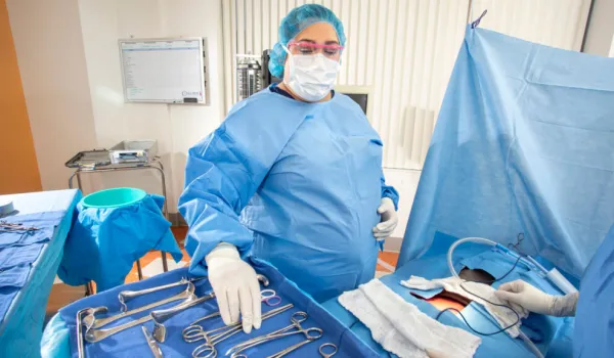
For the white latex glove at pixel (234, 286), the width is 10.3 cm.
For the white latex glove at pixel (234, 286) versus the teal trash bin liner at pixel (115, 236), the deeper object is the teal trash bin liner.
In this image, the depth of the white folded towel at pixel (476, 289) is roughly 123.3 cm.
